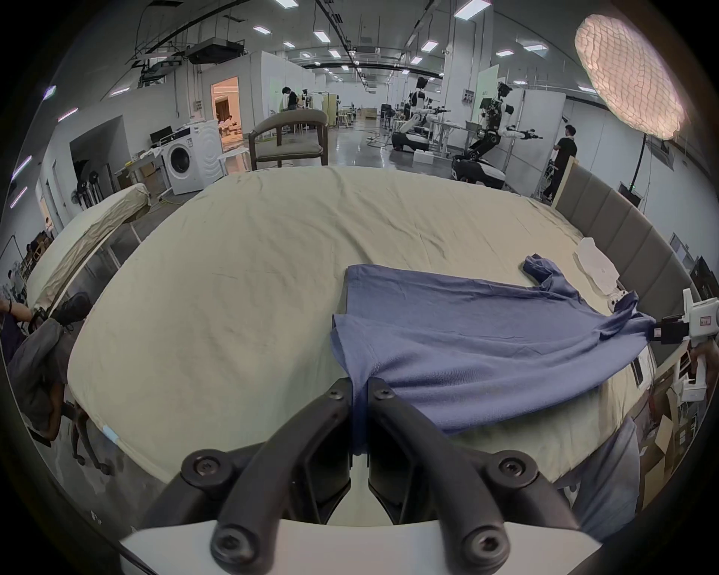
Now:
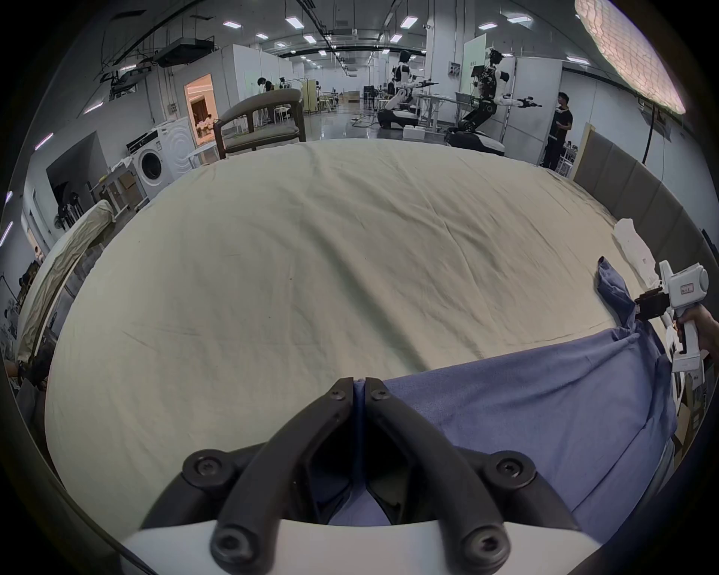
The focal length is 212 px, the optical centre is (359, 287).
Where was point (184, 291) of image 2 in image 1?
[264, 254]
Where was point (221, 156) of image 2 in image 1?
[253, 166]
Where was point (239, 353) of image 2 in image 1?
[307, 283]
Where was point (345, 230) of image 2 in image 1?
[363, 233]
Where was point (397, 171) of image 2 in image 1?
[398, 199]
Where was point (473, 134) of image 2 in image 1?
[477, 162]
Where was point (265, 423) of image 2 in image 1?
[321, 311]
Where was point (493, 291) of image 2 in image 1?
[442, 269]
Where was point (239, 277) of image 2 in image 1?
[303, 250]
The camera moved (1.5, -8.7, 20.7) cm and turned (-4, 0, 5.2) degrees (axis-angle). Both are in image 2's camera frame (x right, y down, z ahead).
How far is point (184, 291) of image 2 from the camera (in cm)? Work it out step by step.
Same point in image 1: (264, 254)
Lens distortion: too large to triangulate
Depth by eye ≈ 21.8 cm
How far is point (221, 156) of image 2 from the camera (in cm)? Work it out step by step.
Same point in image 1: (253, 166)
Lens distortion: too large to triangulate
Depth by eye ≈ 104.2 cm
